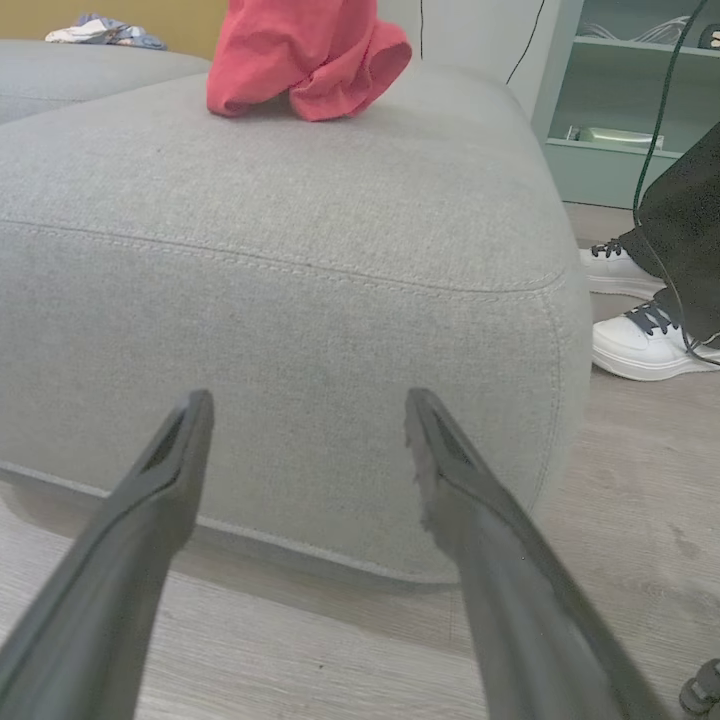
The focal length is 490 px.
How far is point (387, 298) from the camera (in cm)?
26.0
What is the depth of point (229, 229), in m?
0.280
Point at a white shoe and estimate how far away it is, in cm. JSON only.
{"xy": [639, 346], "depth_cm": 73.3}
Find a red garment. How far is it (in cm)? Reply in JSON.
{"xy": [314, 48], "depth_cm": 35.9}
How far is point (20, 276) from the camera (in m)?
0.307
